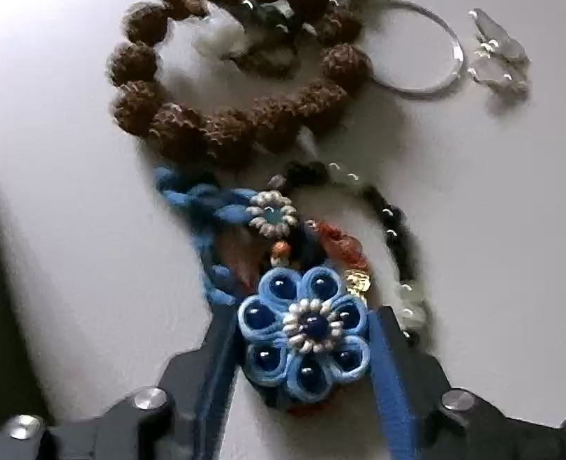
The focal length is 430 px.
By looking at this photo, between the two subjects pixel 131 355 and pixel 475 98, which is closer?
pixel 131 355

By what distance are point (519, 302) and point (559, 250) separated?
0.028 meters

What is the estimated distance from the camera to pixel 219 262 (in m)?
0.135

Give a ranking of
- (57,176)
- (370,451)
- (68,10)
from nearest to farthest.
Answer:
(370,451)
(57,176)
(68,10)

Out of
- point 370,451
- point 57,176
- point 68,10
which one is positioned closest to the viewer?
point 370,451

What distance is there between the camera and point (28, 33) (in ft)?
0.523

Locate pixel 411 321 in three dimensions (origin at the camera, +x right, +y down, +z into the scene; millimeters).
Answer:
(41, 29, 130)

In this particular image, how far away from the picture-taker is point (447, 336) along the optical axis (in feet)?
0.433

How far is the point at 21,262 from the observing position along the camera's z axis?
0.440 feet

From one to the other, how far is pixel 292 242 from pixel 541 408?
0.108 meters

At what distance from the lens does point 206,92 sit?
15.3cm

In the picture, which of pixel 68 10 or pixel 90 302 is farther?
pixel 68 10

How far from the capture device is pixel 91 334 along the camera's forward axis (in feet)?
0.424

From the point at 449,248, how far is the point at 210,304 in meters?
0.082

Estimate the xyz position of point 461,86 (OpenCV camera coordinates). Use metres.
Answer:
(0.072, -0.058, 0.157)

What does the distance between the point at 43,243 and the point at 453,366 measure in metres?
0.147

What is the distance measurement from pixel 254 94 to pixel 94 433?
0.125m

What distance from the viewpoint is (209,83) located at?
0.154 metres

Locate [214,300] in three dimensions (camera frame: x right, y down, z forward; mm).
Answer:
(-21, 22, 131)

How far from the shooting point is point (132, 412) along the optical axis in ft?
0.242

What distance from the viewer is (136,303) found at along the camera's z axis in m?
0.133

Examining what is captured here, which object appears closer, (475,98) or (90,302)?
(90,302)

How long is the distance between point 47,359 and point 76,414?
0.069 ft
